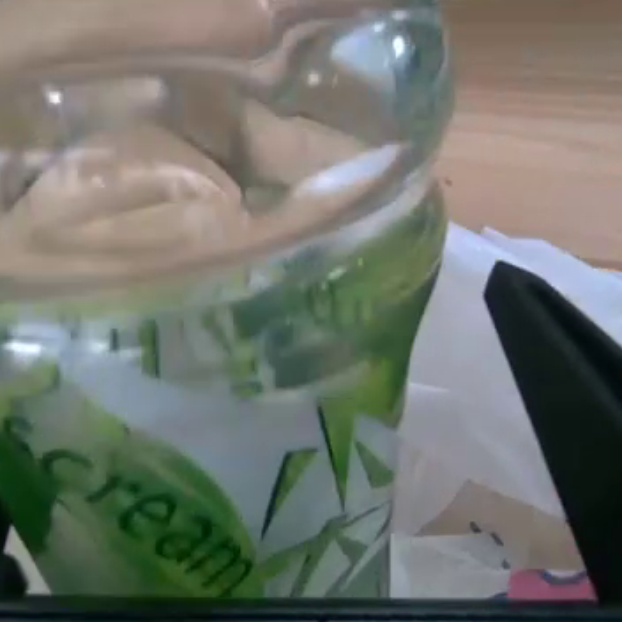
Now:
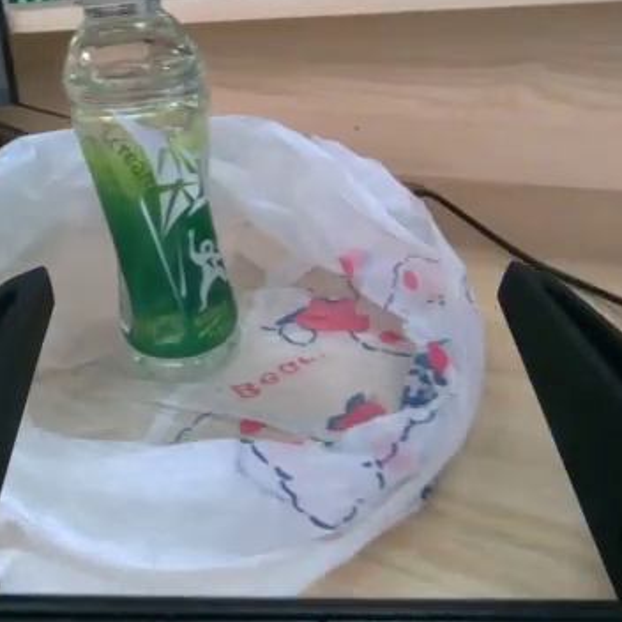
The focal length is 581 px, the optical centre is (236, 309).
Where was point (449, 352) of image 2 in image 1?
out of view
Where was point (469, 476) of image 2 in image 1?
out of view
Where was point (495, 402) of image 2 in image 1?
out of view
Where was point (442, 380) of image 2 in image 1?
out of view
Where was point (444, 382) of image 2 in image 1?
out of view
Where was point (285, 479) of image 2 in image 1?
out of view
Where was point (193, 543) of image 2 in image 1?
out of view
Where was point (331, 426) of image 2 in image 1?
out of view
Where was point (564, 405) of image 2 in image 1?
on the gripper
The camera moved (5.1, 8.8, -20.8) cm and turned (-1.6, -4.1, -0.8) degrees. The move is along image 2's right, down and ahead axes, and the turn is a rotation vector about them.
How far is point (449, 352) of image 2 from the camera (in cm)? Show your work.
Match in image 1: out of view, so can't triangulate
Depth: about 28.2 cm
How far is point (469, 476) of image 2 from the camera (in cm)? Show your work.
Match in image 1: out of view, so can't triangulate
Depth: about 26.5 cm
